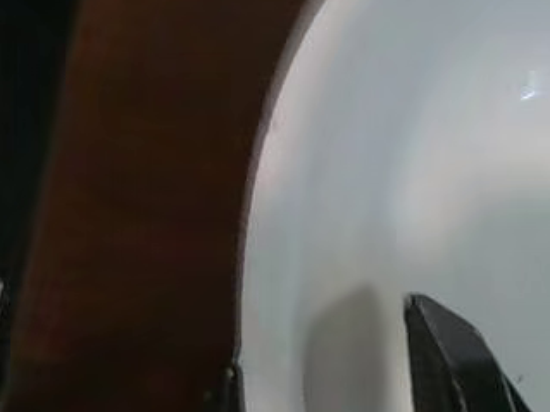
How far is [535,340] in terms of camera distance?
125mm

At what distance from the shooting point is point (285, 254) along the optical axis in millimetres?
83

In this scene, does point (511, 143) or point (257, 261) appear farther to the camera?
point (511, 143)

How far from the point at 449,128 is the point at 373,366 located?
4.4 centimetres

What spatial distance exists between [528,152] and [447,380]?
6.7cm

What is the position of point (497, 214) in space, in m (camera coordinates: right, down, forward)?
(0.041, 0.002, 0.127)

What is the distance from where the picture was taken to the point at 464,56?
0.120 metres

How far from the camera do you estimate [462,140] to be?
0.124 meters

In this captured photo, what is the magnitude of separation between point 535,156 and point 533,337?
0.112 ft

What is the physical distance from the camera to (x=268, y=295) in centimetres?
8.2

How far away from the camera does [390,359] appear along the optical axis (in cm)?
10.9

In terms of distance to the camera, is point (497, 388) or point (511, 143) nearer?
point (497, 388)

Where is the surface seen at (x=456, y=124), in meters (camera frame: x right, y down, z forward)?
(0.032, -0.014, 0.123)

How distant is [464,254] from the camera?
0.122m

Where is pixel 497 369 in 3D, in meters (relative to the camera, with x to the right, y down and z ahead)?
(0.026, 0.019, 0.081)

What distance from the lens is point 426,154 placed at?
0.119 metres

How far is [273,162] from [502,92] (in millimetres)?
62

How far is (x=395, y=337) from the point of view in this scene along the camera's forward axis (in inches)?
4.34

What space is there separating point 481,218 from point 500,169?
1.0cm
